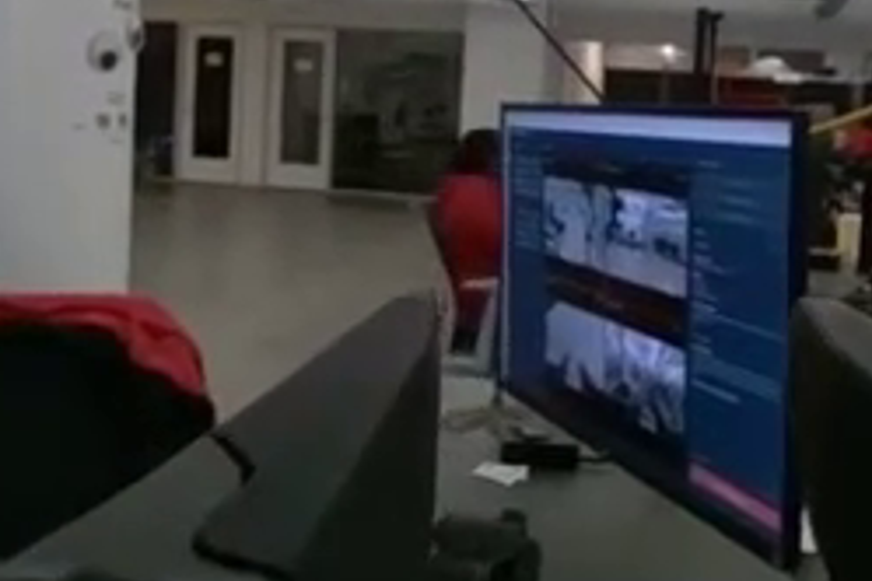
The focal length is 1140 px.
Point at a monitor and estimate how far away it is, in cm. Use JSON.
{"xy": [653, 320], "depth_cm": 125.6}
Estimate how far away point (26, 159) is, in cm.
460.9
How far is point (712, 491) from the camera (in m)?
1.146
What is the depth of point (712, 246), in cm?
114.0
